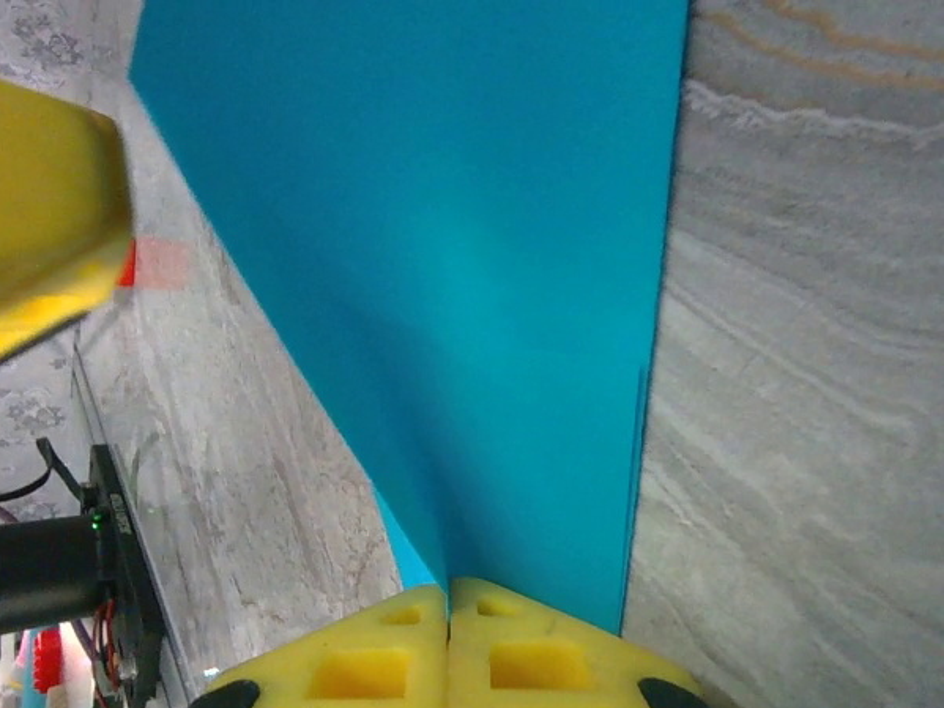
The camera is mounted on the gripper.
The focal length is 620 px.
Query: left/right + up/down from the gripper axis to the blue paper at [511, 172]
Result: right: 0.010 m and up: 0.060 m
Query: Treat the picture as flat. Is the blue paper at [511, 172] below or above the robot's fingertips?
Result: above
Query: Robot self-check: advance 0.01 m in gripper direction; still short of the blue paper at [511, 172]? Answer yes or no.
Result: yes
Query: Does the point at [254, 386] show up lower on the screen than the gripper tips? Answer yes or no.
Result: no
